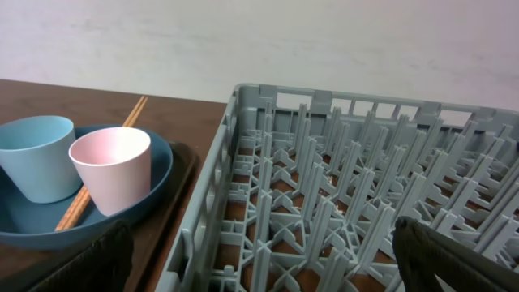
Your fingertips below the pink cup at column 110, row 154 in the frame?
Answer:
yes
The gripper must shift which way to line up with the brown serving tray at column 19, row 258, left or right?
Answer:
left
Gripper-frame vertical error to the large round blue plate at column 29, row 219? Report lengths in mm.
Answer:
122 mm down
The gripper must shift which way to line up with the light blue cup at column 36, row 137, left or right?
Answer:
left
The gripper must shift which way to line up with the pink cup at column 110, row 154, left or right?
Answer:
left
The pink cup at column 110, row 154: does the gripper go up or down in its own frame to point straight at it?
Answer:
down
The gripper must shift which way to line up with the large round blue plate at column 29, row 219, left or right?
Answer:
left
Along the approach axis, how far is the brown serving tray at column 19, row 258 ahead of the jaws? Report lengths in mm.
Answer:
110 mm
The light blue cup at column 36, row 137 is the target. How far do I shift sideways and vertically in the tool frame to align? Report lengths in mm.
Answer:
258 mm left; 47 mm down
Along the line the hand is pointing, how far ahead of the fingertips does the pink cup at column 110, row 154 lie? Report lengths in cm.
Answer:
19.9 cm
